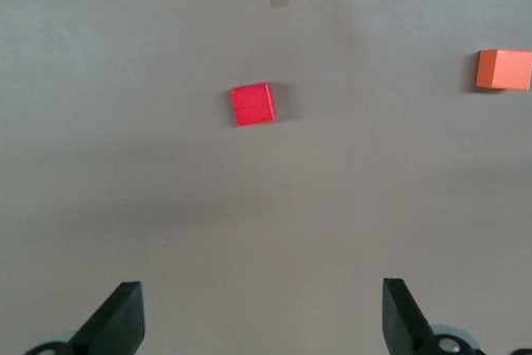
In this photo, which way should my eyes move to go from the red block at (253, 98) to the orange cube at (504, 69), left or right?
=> right
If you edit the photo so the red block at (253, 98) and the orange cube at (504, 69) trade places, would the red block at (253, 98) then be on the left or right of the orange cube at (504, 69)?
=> right
